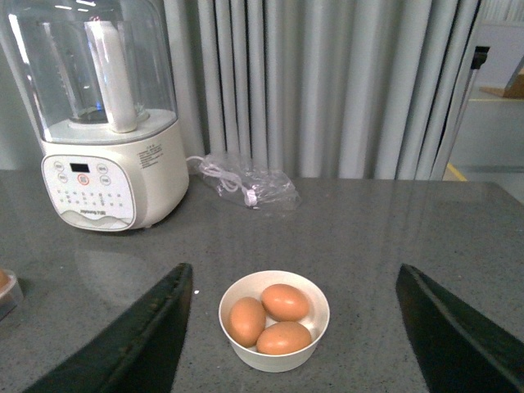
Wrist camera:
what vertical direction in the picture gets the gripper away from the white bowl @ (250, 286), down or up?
Up.
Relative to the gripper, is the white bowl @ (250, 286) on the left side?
Yes.
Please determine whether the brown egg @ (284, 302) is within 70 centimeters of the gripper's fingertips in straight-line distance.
Yes.
